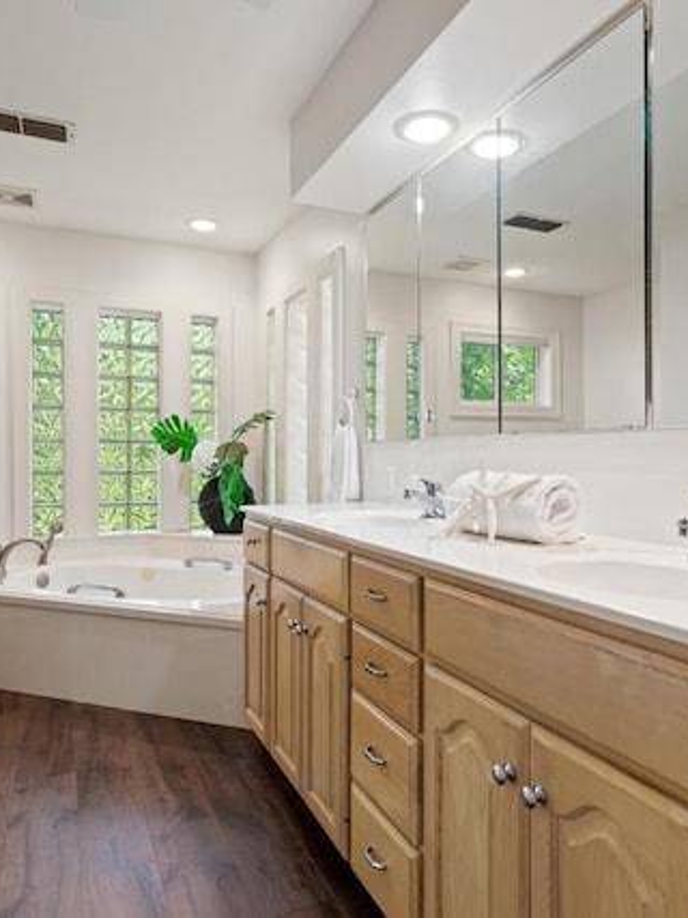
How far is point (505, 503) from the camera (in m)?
1.47
